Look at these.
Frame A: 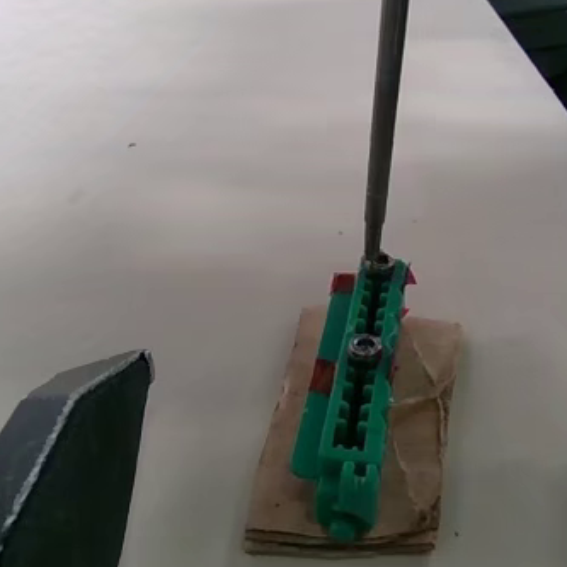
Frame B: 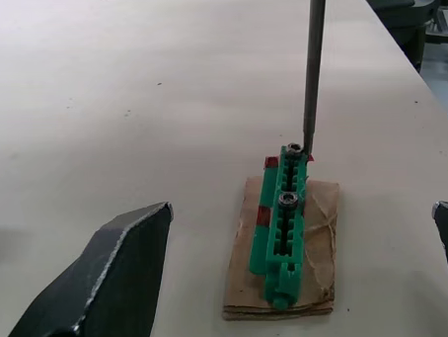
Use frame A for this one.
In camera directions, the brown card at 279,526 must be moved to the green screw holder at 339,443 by 0.008 metres right, 0.012 metres up and 0.001 metres back.
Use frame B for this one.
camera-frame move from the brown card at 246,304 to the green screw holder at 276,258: 0.007 metres right, 0.012 metres up and 0.003 metres back
